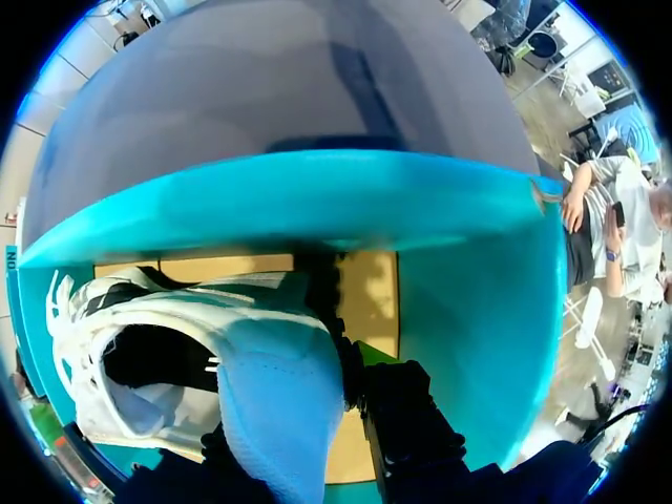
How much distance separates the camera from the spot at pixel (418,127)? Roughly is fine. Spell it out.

eighteen centimetres

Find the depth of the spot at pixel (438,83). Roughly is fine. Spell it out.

eighteen centimetres

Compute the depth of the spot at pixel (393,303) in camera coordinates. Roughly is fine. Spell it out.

seventeen centimetres

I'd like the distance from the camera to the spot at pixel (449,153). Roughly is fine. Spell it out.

eighteen centimetres

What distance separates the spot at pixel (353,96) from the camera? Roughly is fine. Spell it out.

eighteen centimetres

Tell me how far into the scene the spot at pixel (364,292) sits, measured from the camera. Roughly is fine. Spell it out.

seventeen centimetres

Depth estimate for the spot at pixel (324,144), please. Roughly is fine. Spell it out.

seventeen centimetres

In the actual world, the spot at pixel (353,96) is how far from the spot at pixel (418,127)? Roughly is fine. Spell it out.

seven centimetres

